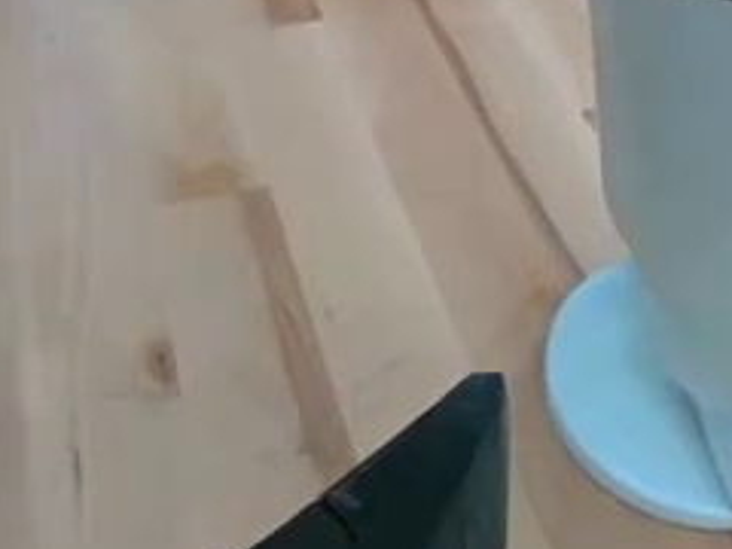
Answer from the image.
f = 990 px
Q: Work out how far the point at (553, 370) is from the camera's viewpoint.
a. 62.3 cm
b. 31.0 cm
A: b. 31.0 cm
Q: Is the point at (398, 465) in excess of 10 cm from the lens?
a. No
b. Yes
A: a. No
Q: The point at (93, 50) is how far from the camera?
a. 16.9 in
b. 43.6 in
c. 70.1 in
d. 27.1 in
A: a. 16.9 in
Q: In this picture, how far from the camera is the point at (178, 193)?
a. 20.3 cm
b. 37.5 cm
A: b. 37.5 cm
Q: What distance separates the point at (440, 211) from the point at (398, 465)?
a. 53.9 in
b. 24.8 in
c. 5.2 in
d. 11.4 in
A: d. 11.4 in
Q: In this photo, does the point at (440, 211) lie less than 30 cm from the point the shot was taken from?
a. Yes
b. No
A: b. No
